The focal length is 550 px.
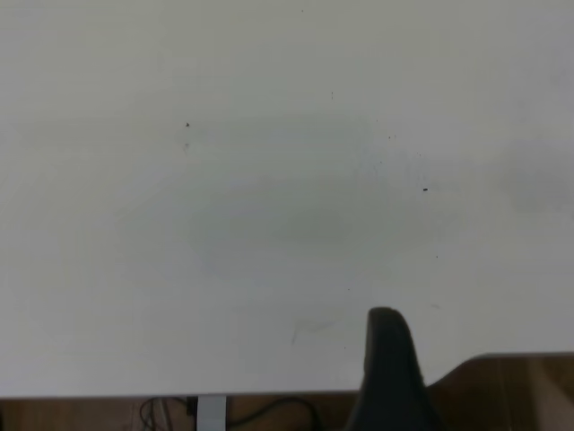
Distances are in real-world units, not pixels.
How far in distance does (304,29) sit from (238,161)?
13.7 cm

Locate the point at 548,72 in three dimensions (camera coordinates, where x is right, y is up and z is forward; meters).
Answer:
(0.224, 0.131, 0.487)

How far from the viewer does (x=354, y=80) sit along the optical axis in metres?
0.48

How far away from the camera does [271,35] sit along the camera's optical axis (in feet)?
1.61

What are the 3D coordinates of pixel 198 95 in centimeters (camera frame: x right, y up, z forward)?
(-8.2, 10.9, 47.7)

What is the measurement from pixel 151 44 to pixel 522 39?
0.33 metres

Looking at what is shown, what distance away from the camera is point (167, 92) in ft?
1.57

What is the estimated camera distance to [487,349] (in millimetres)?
426

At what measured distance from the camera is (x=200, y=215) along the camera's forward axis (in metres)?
0.45

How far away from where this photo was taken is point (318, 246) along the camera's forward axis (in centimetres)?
44.4

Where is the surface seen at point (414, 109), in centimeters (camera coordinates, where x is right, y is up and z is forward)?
(10.5, 9.7, 47.6)

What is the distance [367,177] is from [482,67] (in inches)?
5.76

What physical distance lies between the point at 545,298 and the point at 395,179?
0.15 m

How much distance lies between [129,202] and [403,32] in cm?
28.1

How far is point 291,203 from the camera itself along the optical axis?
45.3cm

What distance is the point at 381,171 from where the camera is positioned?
0.46 m

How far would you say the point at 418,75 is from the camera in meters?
0.48

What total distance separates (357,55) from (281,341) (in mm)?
257
